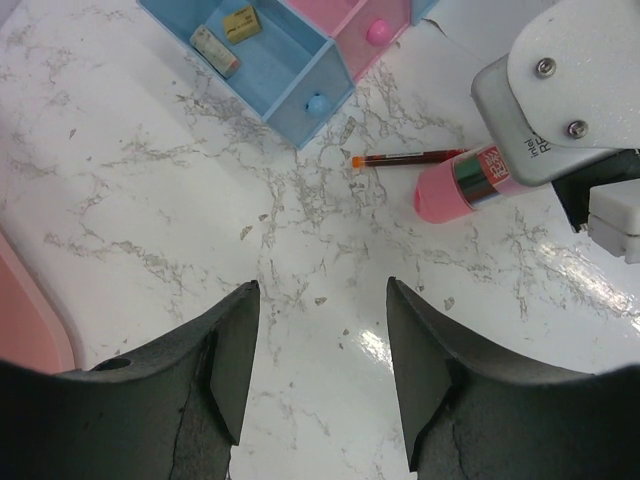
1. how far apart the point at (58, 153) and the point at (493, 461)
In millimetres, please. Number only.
484
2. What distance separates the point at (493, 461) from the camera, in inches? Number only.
2.4
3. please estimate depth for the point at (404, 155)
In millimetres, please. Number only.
320
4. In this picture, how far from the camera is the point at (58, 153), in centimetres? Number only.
41.0
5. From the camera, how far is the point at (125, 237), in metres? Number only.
0.382
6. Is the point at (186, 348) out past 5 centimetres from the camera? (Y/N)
Y
